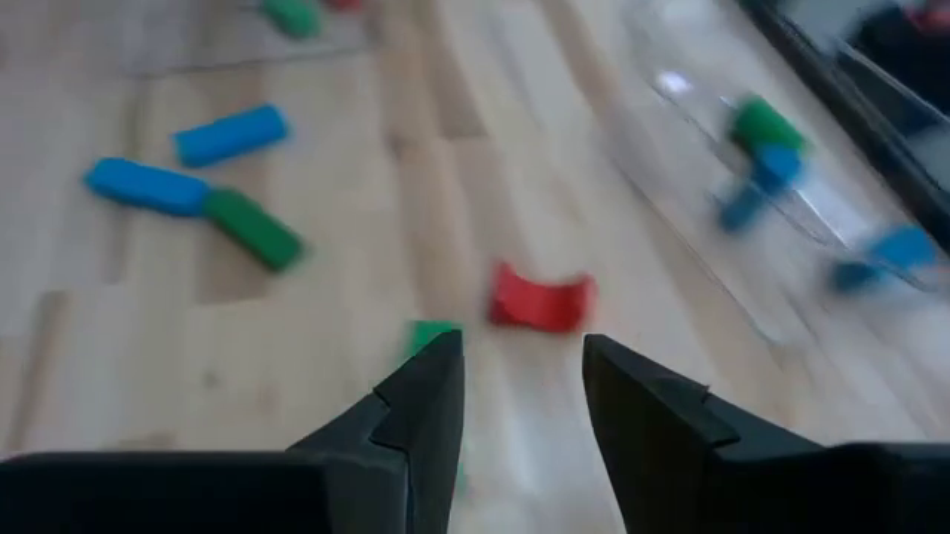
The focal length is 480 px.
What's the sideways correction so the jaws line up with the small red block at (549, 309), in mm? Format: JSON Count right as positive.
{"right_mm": 29}
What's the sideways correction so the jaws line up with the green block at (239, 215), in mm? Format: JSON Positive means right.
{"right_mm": -171}
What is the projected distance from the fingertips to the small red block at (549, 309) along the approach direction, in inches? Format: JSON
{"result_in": 7}
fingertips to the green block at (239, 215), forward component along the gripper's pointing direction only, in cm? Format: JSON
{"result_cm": 21}
